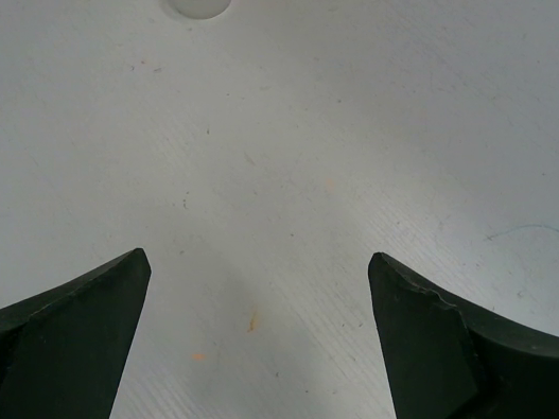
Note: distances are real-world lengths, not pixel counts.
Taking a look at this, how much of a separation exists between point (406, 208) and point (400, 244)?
2.6 cm

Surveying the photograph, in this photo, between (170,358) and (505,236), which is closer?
(170,358)

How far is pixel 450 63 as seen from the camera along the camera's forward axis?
32.8cm

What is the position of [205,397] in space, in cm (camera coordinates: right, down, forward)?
(-4.3, 10.8, 23.7)

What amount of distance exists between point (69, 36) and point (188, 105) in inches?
4.58

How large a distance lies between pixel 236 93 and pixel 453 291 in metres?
0.205

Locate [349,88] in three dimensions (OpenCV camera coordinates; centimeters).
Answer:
(5.3, -9.1, 31.6)

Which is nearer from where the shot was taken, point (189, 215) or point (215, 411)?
point (215, 411)

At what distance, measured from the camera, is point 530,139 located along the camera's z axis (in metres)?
0.306

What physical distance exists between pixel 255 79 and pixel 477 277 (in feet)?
0.690

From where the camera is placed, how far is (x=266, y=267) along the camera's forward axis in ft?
0.870

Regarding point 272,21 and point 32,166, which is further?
point 272,21

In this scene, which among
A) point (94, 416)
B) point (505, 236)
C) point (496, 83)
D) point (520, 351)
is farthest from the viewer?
point (496, 83)

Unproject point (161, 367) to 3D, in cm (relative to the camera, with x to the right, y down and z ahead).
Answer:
(-6.9, 9.3, 24.2)

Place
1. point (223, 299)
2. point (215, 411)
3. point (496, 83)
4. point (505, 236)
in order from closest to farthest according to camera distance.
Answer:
point (215, 411) < point (223, 299) < point (505, 236) < point (496, 83)

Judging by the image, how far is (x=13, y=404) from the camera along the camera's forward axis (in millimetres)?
73

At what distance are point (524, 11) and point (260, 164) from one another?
265 mm

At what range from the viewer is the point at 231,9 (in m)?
0.339

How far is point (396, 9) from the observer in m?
0.345

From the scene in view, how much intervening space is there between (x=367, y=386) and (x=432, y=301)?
0.167m

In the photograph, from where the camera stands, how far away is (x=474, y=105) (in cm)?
31.5

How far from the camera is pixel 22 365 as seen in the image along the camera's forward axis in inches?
2.96

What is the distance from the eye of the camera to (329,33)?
33.4cm
